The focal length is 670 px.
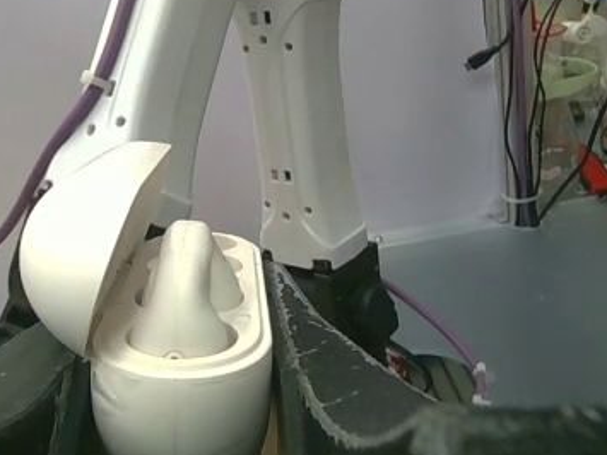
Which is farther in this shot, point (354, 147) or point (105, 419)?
point (354, 147)

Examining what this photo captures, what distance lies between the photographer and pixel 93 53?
70.2cm

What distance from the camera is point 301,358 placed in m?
0.094

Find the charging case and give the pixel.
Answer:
(178, 406)

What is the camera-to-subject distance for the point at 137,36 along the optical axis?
316mm

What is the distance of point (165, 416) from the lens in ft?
0.265

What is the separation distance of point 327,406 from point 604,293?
25.39 inches

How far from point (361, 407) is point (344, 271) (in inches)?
15.16

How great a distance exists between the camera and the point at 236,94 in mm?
746

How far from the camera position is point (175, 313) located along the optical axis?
0.298ft

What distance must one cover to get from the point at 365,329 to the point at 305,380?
39.3cm

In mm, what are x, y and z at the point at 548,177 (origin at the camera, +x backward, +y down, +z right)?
(-815, -61, 287)

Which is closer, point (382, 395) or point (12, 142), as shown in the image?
point (382, 395)

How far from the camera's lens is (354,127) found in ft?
2.544

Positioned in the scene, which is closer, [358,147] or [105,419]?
[105,419]

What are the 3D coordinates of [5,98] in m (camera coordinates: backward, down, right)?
(-0.711, -0.144, -0.335)

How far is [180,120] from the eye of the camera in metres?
0.330

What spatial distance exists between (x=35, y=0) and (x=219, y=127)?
0.805 ft
